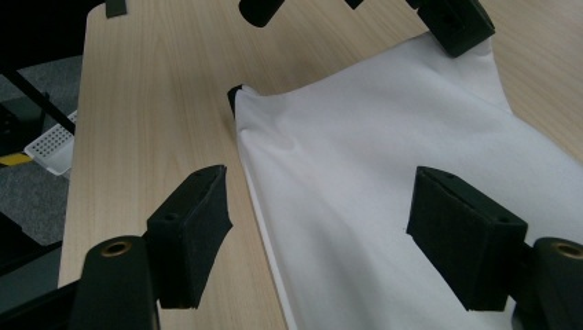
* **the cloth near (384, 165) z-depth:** 18.5cm
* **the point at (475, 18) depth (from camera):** 15.8cm
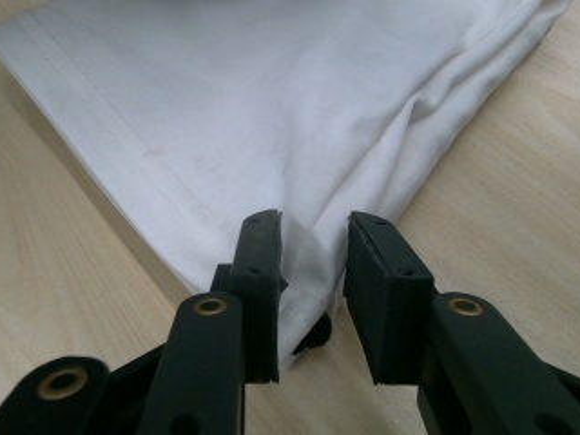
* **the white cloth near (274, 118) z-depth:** 13.7cm
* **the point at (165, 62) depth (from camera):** 16.3cm
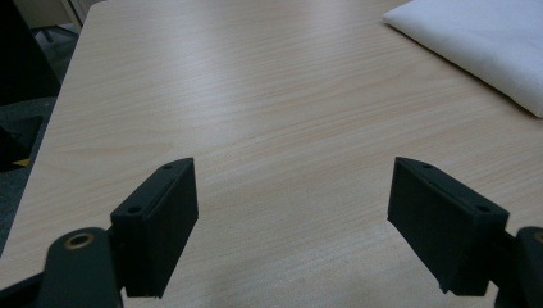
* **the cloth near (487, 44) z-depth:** 20.9cm
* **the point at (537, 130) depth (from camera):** 17.4cm
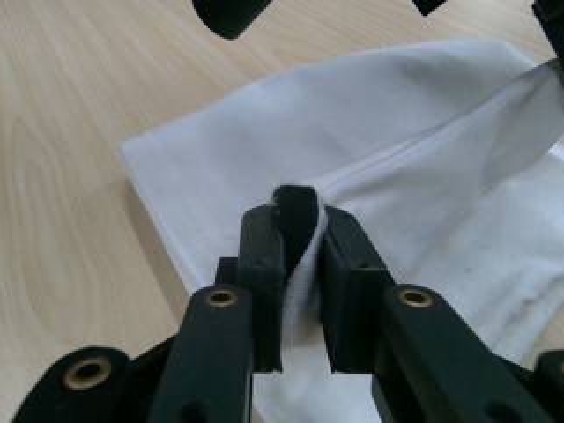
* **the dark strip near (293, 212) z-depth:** 9.7cm
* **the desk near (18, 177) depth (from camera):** 20.7cm
